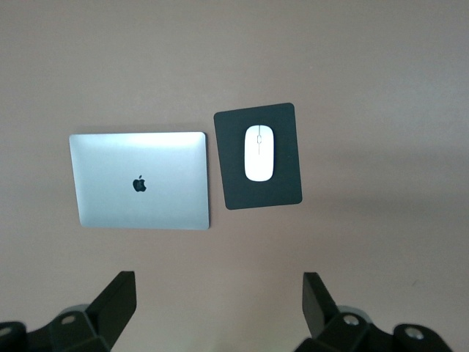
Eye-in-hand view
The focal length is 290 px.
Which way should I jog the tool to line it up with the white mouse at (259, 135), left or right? right
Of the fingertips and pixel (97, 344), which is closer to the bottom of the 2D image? pixel (97, 344)
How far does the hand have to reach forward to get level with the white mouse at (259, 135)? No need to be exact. 16 in
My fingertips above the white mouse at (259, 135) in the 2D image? no
